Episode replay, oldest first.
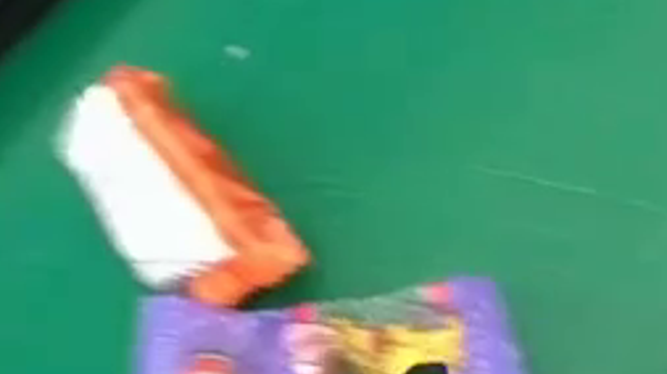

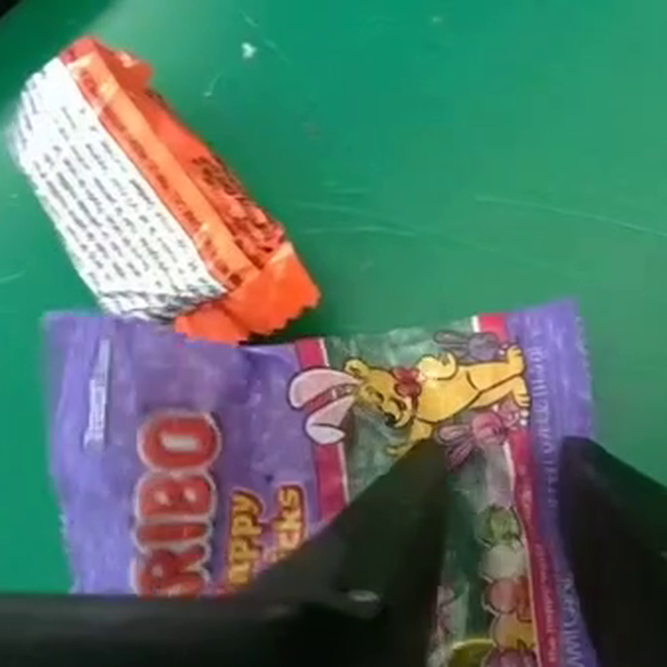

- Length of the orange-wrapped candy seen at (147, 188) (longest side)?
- 53 millimeters
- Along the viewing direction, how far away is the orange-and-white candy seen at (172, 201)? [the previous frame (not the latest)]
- 197 millimeters
